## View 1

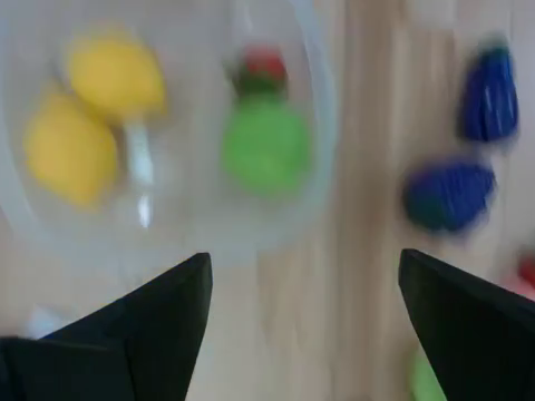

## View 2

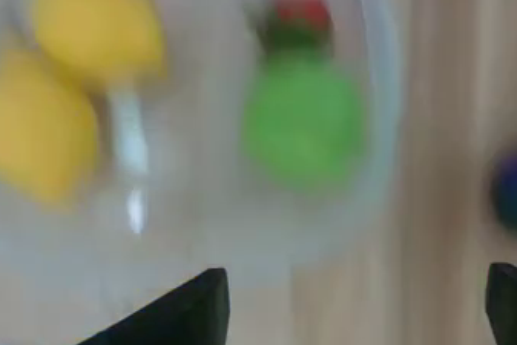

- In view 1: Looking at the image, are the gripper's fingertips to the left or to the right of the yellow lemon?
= right
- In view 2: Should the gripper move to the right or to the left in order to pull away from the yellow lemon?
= right
